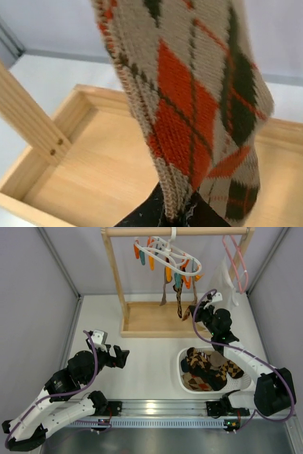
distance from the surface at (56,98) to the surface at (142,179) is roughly 30.3 cm
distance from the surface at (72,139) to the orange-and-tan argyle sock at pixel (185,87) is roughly 47.7 cm
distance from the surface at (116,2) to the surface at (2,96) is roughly 39.6 cm
